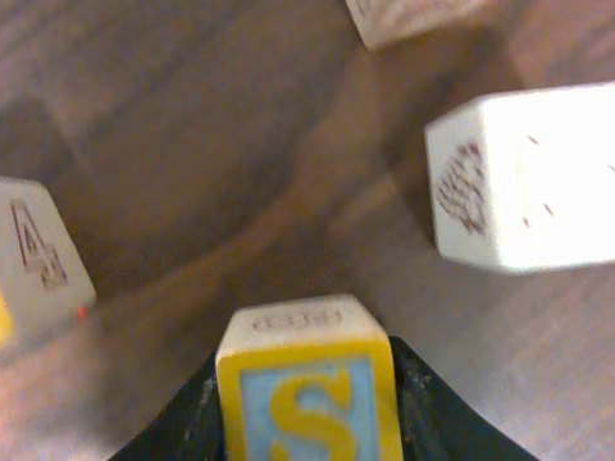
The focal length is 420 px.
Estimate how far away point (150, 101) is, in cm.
9.8
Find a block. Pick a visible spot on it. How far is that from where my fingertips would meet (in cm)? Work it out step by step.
Where the fingertips would meet: pixel (298, 381), depth ≈ 9.5 cm
Block: pixel (305, 369), depth ≈ 7.0 cm
Forward = object depth − fingertip depth = 7.0 − 9.5 = -2.5 cm
Right of the fingertips ≈ 0.1 cm
Down from the fingertips ≈ -1.1 cm
Distance = √(forward² + right² + down²) = √((-2.5)² + 0.1² + (-1.1)²) = 2.7 cm
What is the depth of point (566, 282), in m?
0.105
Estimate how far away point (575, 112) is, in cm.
7.2
